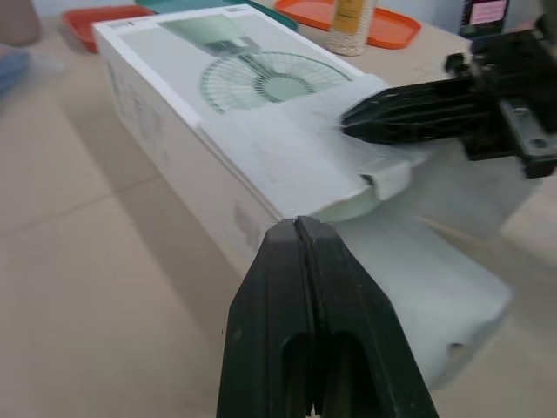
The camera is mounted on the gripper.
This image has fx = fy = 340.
- Which is closer to the camera if you compare the spot at pixel (160, 230) and the spot at pixel (246, 224)? Answer in a sentence.
- From the camera's viewpoint, the closer of the spot at pixel (160, 230) and the spot at pixel (246, 224) is the spot at pixel (246, 224).
- Depth of the spot at pixel (350, 116) from the viewer? [inches] A rough figure will do. Answer in a sentence.
- From where the picture was taken, the spot at pixel (350, 116) is about 8 inches away.
- how far apart the spot at pixel (191, 361) and the spot at pixel (448, 381)
[inches] A rough figure will do. Answer in a sentence.
- A string stretched from the spot at pixel (191, 361) to the spot at pixel (448, 381) would measure 6 inches.
- In this picture, how far from the camera is the spot at pixel (245, 219)? [inches] A rough figure will do. Answer in a sentence.
- Measured from the camera, the spot at pixel (245, 219) is 7 inches away.
